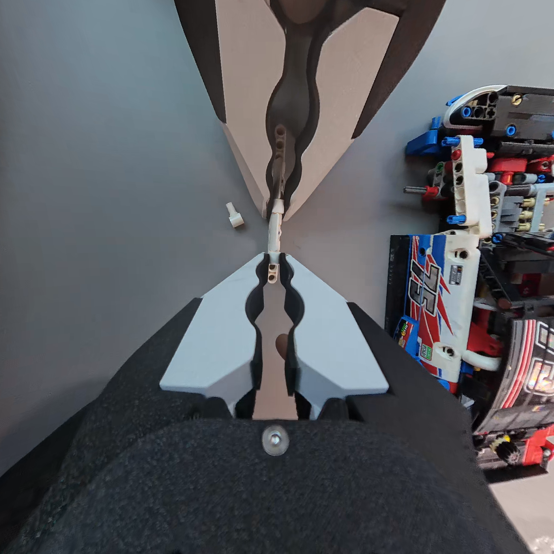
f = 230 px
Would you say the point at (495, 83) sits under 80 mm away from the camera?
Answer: No.
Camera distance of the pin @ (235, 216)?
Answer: Roughly 156 mm.
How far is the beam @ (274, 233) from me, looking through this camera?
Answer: Roughly 149 mm.
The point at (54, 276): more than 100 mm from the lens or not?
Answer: Yes.
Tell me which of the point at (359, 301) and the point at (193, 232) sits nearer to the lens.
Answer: The point at (193, 232).
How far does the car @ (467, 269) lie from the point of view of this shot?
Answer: Roughly 140 mm.
